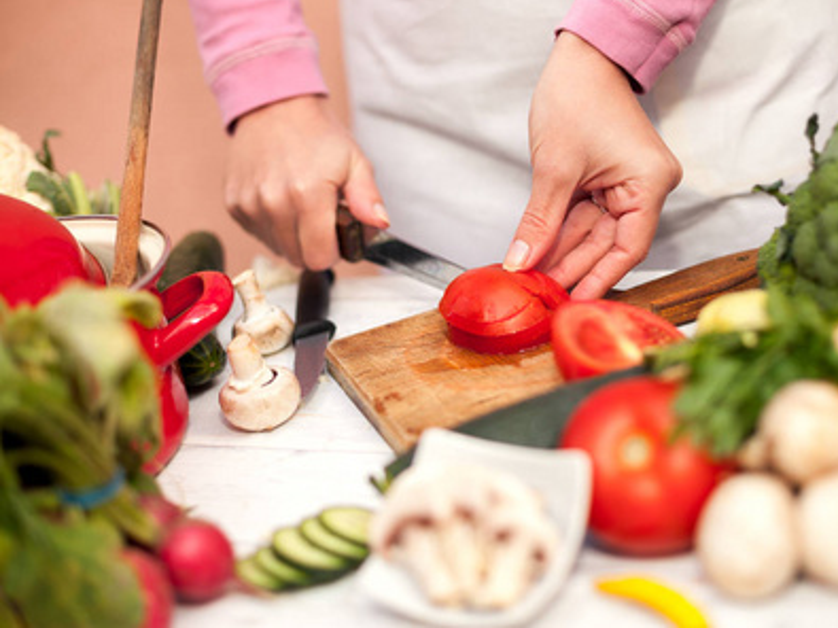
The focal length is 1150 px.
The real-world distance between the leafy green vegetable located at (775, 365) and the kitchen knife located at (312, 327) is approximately 36.0 cm.
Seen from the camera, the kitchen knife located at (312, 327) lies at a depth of 75.8 cm.
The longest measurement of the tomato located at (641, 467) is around 7.6 cm.
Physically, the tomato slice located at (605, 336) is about 6.7 cm in length.
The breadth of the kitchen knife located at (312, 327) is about 2.5 cm.
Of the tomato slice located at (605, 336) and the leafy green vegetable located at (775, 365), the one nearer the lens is the leafy green vegetable.
